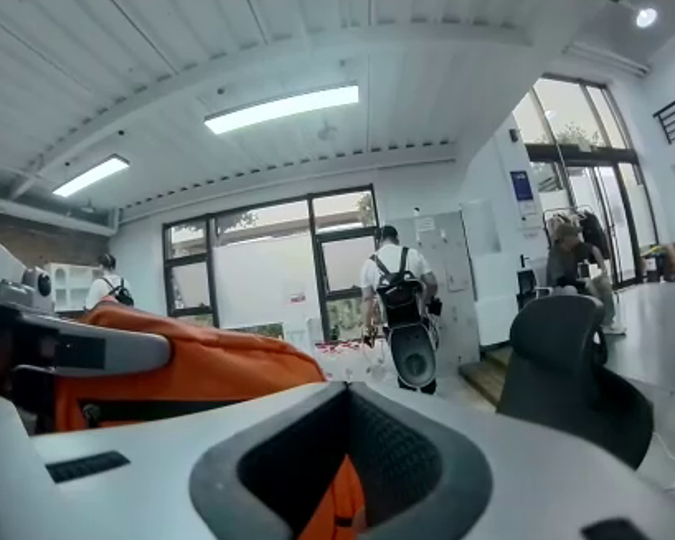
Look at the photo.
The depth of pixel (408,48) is 1.35 metres.
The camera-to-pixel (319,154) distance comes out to 3.20 metres.
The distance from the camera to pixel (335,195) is 3.68 metres.
